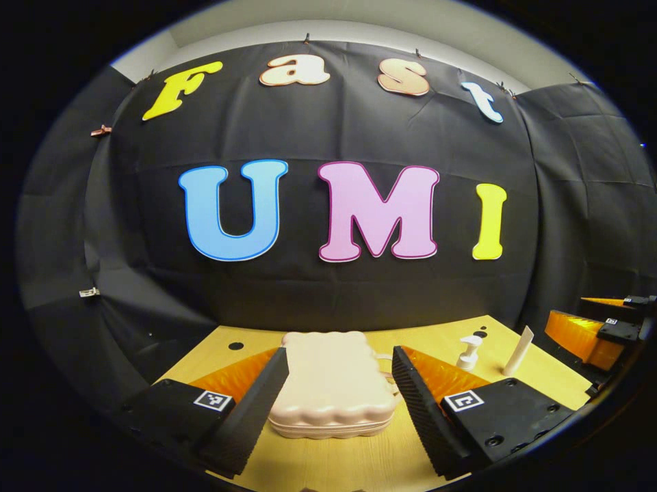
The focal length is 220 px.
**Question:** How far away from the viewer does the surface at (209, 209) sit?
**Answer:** Approximately 57.4 cm

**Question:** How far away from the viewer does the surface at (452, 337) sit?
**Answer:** Approximately 63.1 cm

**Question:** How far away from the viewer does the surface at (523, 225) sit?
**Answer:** Approximately 61.7 cm

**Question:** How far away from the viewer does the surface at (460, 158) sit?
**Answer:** Approximately 60.7 cm

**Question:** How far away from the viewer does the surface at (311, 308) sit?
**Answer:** Approximately 69.5 cm

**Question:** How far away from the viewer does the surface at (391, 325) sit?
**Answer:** Approximately 73.2 cm

